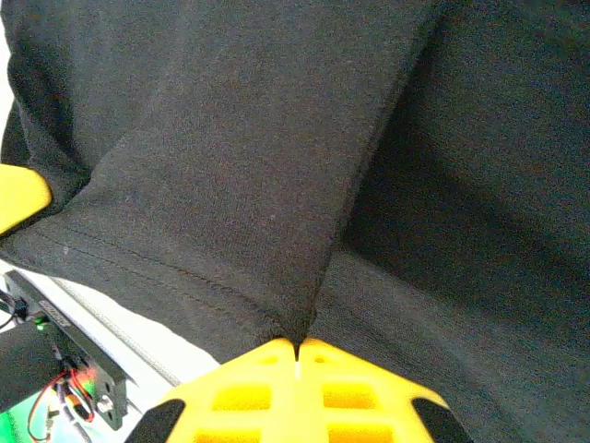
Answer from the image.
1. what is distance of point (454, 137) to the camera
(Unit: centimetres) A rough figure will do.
It's 10 cm away.
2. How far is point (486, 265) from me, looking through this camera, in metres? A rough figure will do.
I'd estimate 0.11 m.
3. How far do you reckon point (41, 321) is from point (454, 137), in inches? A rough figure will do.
Looks like 15 in.
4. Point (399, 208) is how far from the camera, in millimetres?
116 mm or so.
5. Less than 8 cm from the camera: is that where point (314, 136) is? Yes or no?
no
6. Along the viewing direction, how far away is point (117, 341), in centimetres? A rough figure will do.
Close to 28 cm.
